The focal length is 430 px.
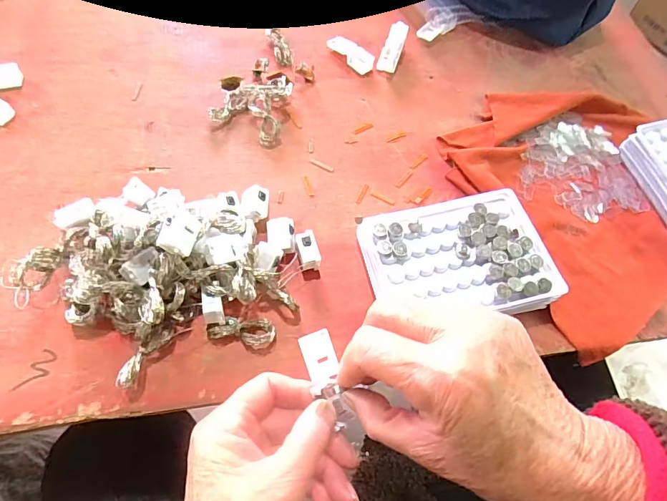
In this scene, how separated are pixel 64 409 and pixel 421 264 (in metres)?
0.259

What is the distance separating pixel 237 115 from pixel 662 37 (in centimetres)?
162.8

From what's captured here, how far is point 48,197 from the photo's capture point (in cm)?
35.1

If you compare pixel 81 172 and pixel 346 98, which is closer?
pixel 81 172

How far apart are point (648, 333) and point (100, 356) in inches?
16.03

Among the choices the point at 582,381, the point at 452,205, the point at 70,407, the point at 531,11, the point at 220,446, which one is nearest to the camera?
the point at 220,446

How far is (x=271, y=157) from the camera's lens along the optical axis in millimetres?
382

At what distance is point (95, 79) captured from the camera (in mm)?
416

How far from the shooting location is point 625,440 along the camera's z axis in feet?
0.670

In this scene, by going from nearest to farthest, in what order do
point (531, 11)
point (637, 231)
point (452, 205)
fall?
point (452, 205) < point (637, 231) < point (531, 11)

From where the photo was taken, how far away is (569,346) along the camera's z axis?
321mm

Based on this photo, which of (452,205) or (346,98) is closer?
(452,205)

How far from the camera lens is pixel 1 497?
50.3cm

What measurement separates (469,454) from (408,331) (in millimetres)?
59

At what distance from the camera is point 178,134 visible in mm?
390

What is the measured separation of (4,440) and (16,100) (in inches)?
17.90

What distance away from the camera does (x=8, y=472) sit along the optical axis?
0.542 metres

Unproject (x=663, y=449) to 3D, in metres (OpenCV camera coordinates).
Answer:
(0.153, 0.093, 0.198)

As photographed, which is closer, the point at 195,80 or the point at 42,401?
the point at 42,401

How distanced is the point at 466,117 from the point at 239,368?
31.6 cm

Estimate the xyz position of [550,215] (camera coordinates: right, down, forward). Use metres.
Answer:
(0.190, -0.031, 0.372)

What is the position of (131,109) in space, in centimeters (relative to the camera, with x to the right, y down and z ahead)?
(-19.0, -13.3, 40.0)

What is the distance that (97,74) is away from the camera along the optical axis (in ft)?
1.373
